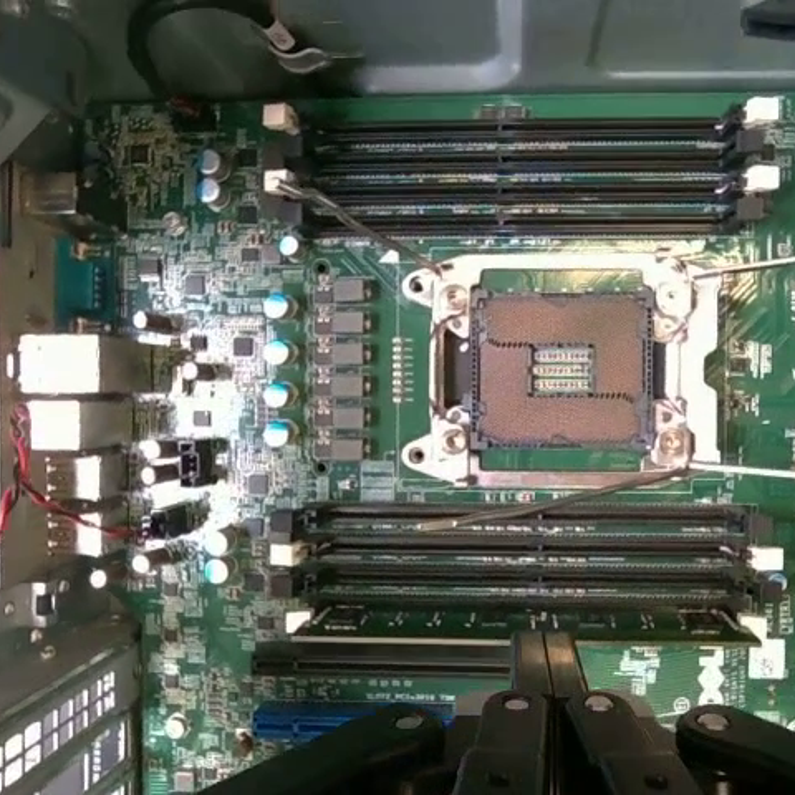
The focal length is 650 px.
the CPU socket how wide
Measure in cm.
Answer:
Just about 5.8 centimetres.
